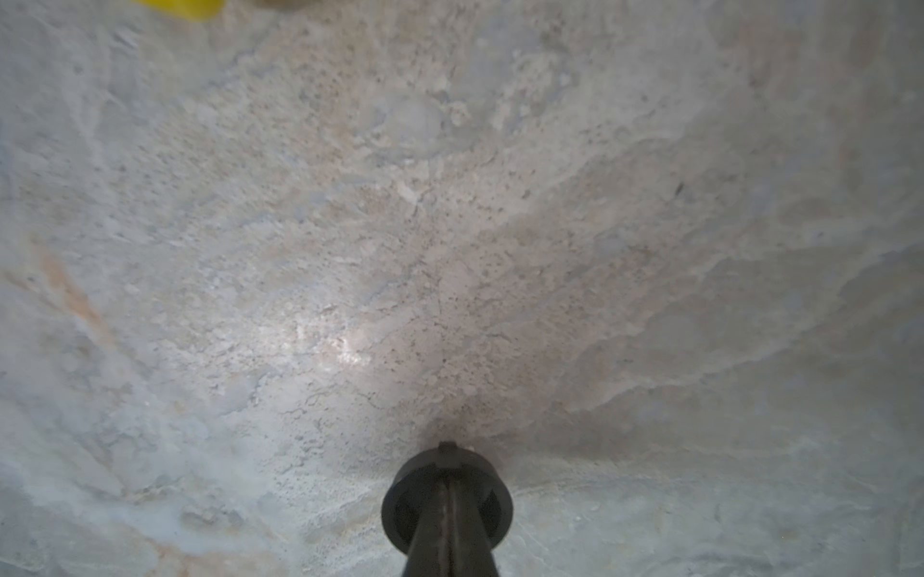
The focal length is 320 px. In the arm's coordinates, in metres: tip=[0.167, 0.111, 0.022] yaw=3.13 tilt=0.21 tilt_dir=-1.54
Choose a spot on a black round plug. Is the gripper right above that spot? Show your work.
Black round plug: at (400, 505)
Spot straight below the gripper: (449, 466)
Gap right in the picture ≈ -0.015 m
Gap up in the picture ≈ -0.007 m
Picture right, in the arm's axes = (cos(yaw), sin(yaw)) = (cos(3.13), sin(3.13)) = (-1.000, 0.012)
Picture up, in the arm's axes = (-sin(yaw), cos(yaw)) = (-0.012, -1.000)
Move = gap right × picture right + gap up × picture up = -0.015 × (-1.000, 0.012) + (-0.007) × (-0.012, -1.000) = (0.015, 0.007) m
New position = tip + move = (0.167, 0.111) + (0.015, 0.007) = (0.182, 0.118) m
Length of the move = √(0.015² + 0.007²) = 0.017 m
Lined up (within 0.02 m)? 0.017 < 0.02, so yes
